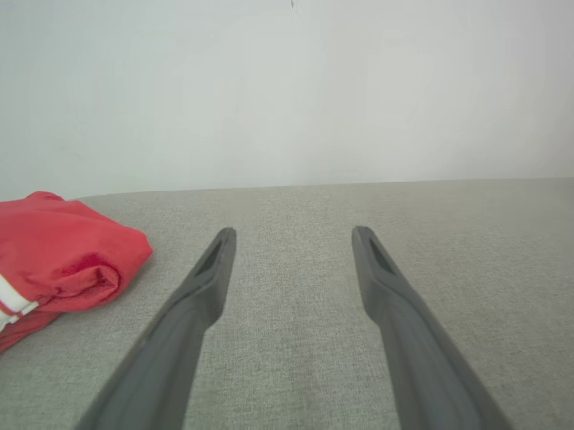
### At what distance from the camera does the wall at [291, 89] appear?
52.3 centimetres

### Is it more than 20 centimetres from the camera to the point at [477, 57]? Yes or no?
yes

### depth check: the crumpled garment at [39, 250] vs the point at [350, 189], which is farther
the point at [350, 189]

